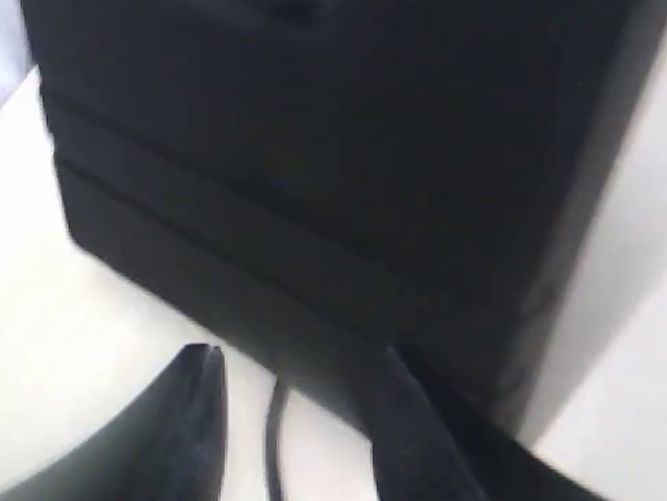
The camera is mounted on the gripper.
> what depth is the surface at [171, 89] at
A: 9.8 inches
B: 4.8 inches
A
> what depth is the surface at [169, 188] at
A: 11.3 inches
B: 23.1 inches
A
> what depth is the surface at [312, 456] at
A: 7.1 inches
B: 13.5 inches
B
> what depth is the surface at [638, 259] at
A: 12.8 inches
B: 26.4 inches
A
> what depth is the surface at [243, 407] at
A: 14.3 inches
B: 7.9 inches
A
